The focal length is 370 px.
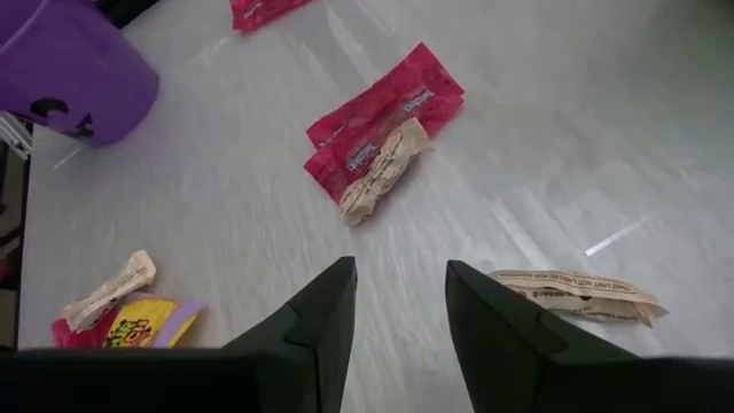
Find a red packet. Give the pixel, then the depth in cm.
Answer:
(390, 115), 26.0 cm

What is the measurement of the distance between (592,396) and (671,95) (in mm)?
231

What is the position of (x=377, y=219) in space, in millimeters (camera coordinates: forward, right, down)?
(244, 6, 8)

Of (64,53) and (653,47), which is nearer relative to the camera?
(653,47)

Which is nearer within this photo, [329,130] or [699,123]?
[699,123]

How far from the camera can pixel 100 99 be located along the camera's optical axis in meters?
0.346

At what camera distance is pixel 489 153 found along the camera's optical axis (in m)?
0.234

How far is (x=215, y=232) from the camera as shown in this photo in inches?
11.39

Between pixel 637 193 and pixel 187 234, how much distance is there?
30.8 centimetres

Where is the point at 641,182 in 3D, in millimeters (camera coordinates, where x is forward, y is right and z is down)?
(196, 146, -13)

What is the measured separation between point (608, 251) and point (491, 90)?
12.6 cm

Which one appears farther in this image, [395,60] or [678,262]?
[395,60]

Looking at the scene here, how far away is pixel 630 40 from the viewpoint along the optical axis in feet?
0.752

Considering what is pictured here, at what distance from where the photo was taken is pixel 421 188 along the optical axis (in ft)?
0.791

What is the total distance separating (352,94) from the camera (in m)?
0.295

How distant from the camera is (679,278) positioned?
17.4 cm

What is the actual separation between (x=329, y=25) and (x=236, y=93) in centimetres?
10.7

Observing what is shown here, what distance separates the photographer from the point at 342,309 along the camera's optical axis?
7.8 centimetres
